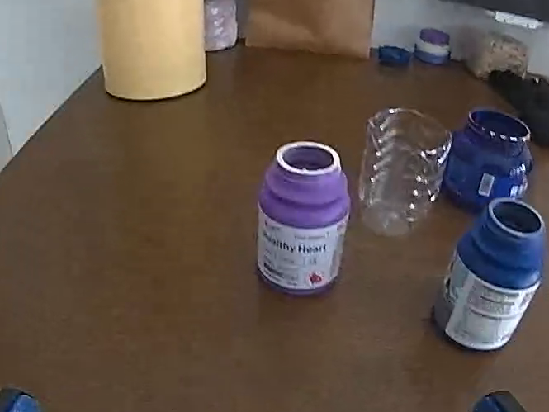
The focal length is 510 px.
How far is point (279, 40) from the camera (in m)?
0.794
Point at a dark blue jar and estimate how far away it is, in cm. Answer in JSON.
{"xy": [489, 159], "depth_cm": 42.2}
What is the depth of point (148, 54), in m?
0.592
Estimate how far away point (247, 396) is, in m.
0.307
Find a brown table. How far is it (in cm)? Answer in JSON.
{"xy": [176, 382], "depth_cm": 31.4}
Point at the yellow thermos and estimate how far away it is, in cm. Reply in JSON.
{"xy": [151, 2], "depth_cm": 55.1}
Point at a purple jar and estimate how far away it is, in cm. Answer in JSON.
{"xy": [301, 221], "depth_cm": 33.1}
